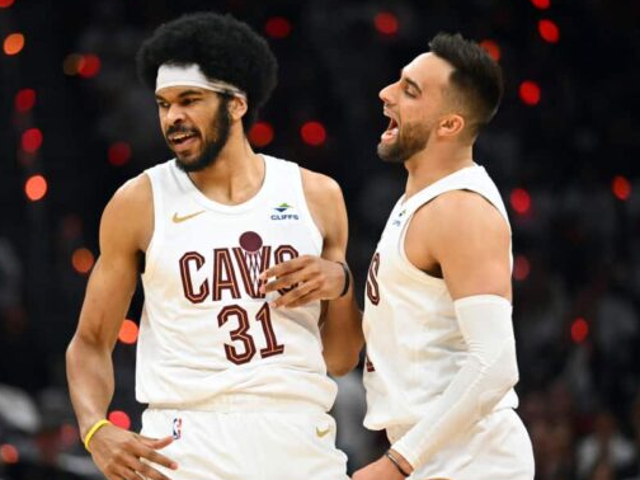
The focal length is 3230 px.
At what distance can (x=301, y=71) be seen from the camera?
22.4 m

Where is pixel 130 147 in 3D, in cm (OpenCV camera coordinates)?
(-127, -62, 2166)

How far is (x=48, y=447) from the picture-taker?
16987mm

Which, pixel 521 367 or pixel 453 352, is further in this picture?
pixel 521 367

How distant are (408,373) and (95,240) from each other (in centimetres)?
1280

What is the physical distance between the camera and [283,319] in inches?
393

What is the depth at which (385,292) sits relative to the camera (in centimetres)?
925

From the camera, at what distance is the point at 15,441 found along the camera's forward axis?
18469 mm

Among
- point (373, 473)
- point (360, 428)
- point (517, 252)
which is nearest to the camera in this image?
point (373, 473)

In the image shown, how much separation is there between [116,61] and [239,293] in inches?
493

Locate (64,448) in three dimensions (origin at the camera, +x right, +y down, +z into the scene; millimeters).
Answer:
(-1394, 1138, 17582)

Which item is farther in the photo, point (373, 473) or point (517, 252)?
point (517, 252)

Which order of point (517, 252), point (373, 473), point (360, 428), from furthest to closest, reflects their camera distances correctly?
point (517, 252), point (360, 428), point (373, 473)

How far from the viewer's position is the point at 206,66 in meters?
10.1

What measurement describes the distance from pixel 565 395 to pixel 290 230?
843 centimetres

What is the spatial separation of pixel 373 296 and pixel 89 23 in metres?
13.9

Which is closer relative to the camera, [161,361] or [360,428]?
[161,361]

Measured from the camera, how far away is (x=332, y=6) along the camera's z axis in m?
24.3

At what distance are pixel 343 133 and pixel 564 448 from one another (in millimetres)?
6163

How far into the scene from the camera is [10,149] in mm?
22713

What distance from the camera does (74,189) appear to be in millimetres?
22218

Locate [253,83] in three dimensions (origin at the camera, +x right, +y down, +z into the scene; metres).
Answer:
(-0.21, -0.50, 10.37)

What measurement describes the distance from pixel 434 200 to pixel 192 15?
1.64m
